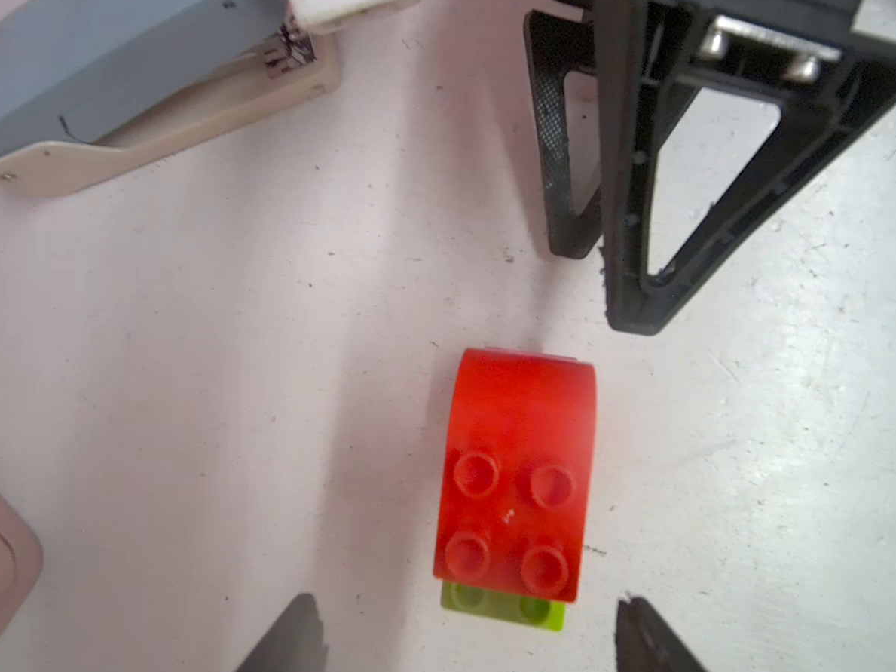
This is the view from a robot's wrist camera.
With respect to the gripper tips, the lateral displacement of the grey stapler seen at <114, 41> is 5 inches to the left.
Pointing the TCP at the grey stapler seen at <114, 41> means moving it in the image up.
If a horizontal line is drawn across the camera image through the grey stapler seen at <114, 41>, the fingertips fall below it.
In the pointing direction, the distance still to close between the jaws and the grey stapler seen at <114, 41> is 5 inches.
